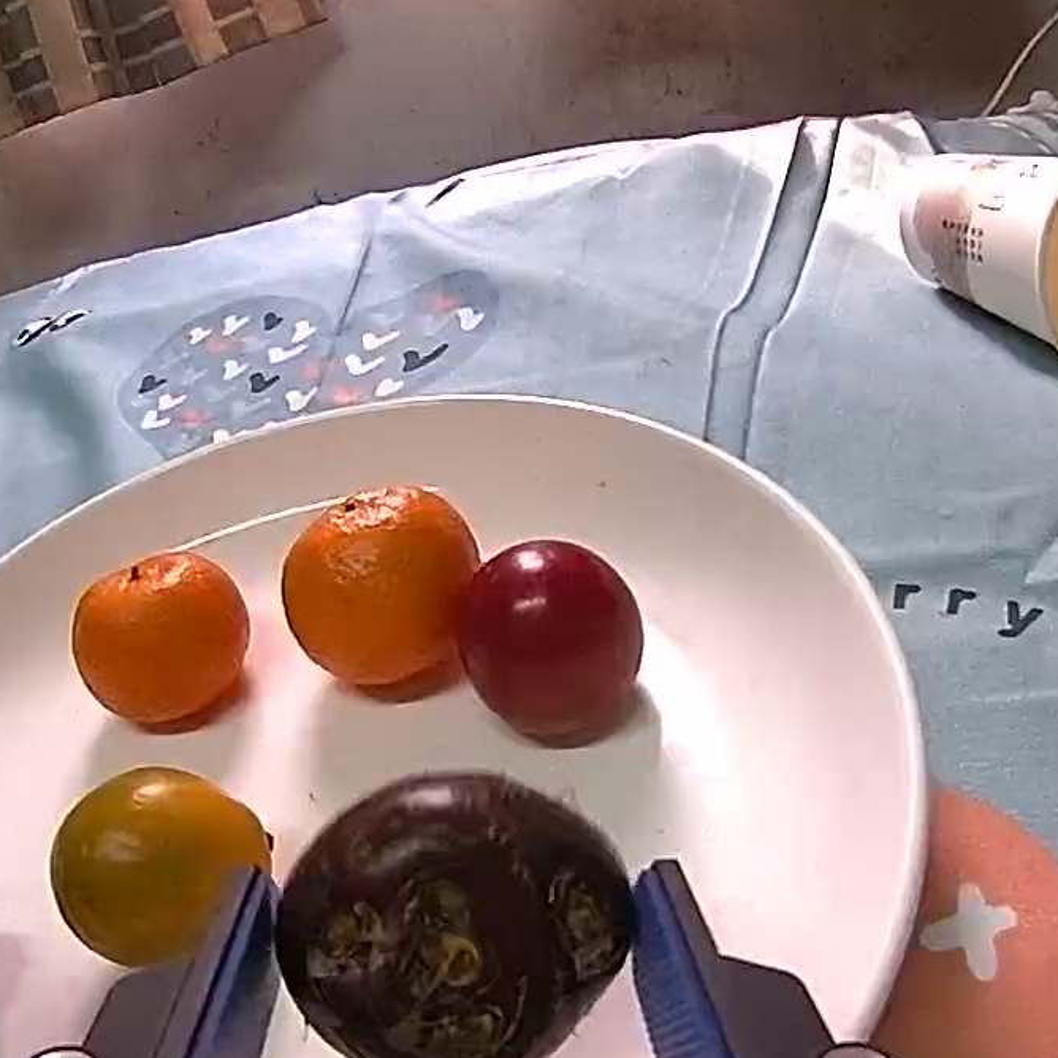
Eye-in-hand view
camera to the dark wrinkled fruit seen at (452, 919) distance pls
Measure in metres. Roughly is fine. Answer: Around 0.11 metres.
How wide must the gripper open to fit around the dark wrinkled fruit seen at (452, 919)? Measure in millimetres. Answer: Around 38 millimetres.
